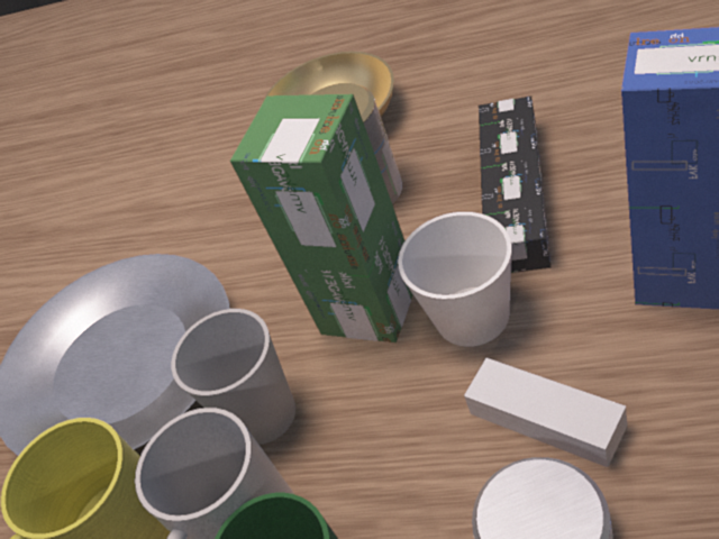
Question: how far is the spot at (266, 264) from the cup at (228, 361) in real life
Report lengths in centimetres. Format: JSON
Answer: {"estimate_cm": 14.8}

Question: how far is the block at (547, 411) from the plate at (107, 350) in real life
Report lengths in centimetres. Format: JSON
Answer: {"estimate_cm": 40.6}

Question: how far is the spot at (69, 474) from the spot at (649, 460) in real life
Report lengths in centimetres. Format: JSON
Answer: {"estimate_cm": 42.2}

